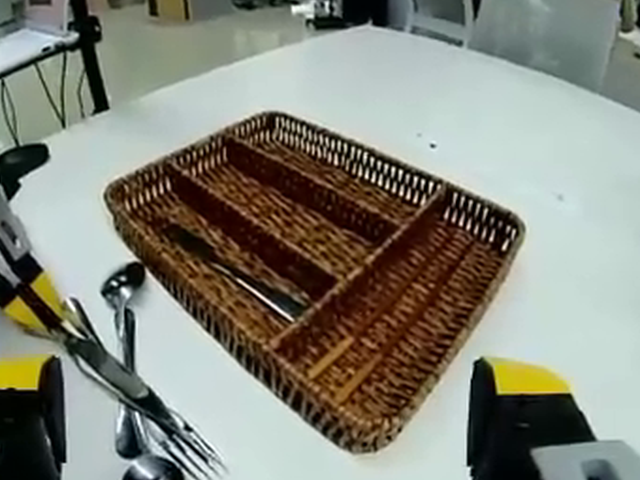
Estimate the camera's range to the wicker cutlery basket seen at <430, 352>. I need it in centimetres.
29.6 cm
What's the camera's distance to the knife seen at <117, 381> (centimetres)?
26.0 cm
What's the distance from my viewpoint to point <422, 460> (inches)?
9.2 in
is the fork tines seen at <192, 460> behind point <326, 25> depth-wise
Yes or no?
No
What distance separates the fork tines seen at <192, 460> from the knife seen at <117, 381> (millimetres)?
87 mm
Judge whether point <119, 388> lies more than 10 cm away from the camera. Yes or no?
Yes
